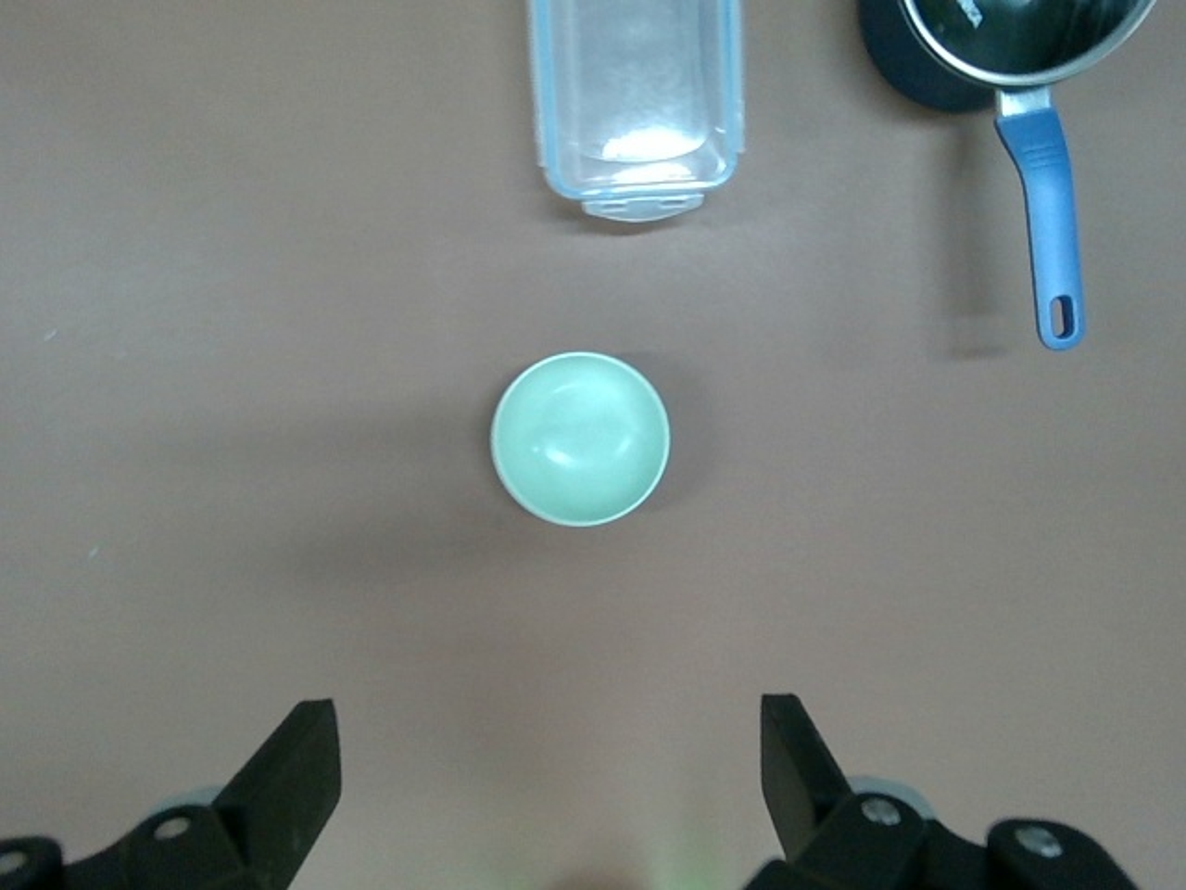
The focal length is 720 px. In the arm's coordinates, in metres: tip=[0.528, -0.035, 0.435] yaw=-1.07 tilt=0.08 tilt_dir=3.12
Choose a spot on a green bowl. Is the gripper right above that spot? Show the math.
Green bowl: at (579, 434)
Going straight down, the gripper lands at: (598, 426)
Error right in the image ≈ -0.016 m
Error up in the image ≈ -0.006 m
Image right, in the arm's axes = (cos(yaw), sin(yaw)) = (cos(-1.07), sin(-1.07)) = (0.480, -0.877)
Image up, in the arm's axes = (-sin(yaw), cos(yaw)) = (0.877, 0.480)
Move = error right × image right + error up × image up = -0.016 × (0.480, -0.877) + (-0.006) × (0.877, 0.480) = (-0.013, 0.011) m
Target = tip + move = (0.528, -0.035) + (-0.013, 0.011) = (0.515, -0.024) m
Distance to move = √((-0.013)² + 0.011²) = 0.017 m
Lined up (within 0.02 m)? 0.017 < 0.02, so yes
